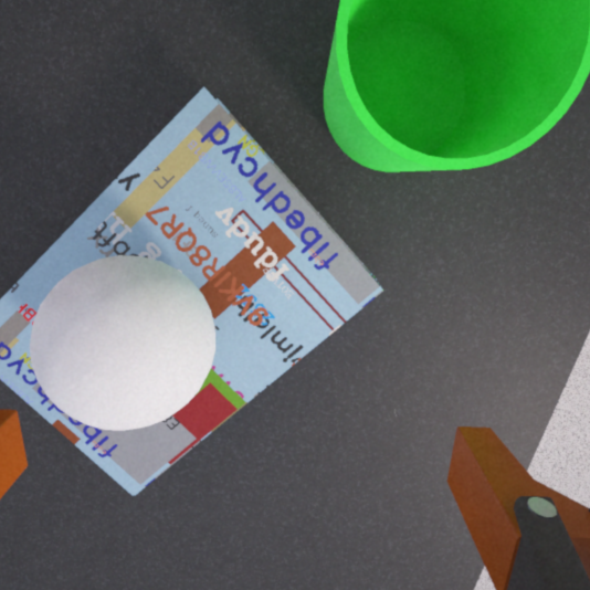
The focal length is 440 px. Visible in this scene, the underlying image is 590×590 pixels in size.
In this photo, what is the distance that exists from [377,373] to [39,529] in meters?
0.246

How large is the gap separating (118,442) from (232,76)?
0.199 metres

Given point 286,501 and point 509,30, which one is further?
point 286,501

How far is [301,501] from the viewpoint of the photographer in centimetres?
28.1

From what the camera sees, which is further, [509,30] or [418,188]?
[418,188]

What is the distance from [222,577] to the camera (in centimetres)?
29.9

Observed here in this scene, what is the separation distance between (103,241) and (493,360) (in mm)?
218

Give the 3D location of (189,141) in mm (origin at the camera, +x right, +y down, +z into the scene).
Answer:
(-47, -69, 197)

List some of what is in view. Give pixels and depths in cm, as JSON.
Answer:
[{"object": "mug", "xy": [455, 69], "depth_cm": 21.0}, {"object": "book", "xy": [231, 255], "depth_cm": 21.0}, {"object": "ball", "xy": [123, 343], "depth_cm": 15.0}]

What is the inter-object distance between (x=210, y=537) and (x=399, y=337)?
182 mm

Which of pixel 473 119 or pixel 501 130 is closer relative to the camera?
pixel 501 130

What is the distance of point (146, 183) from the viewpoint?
202 mm

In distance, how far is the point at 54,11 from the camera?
0.212 meters

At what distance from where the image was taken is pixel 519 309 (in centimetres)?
24.5

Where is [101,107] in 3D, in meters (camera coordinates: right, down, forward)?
(-0.099, -0.095, 0.223)

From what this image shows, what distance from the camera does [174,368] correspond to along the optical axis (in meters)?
0.161

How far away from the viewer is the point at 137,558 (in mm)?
297

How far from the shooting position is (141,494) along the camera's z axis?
0.284 metres
